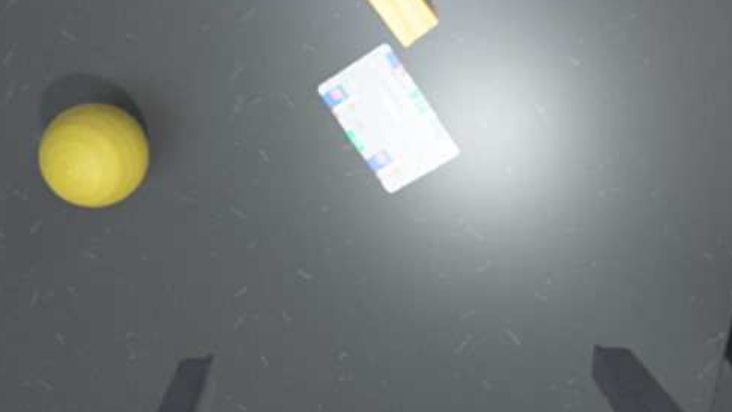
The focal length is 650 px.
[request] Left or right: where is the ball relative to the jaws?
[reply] left
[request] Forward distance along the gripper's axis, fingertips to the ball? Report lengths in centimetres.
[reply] 27.8
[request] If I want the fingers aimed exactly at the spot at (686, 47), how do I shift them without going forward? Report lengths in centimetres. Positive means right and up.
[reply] +19.8, +2.3
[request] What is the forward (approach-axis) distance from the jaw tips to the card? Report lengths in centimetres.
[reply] 31.5
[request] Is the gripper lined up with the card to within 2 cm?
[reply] Nope.
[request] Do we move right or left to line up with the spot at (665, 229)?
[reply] right
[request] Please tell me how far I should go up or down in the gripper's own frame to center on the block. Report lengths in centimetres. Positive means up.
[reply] +5.0
